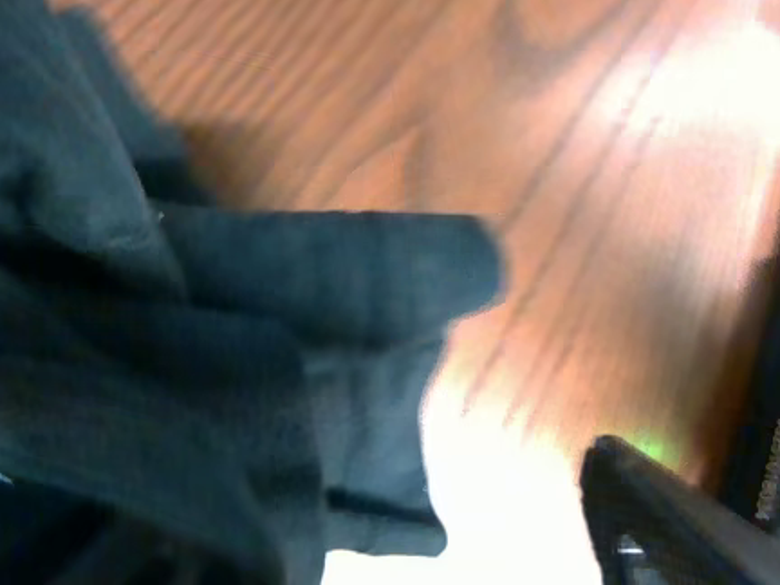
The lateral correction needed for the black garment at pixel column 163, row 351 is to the left.
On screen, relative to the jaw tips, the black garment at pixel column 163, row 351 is higher.
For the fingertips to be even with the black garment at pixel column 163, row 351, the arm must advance 34mm.
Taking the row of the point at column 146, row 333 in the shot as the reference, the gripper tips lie below it.
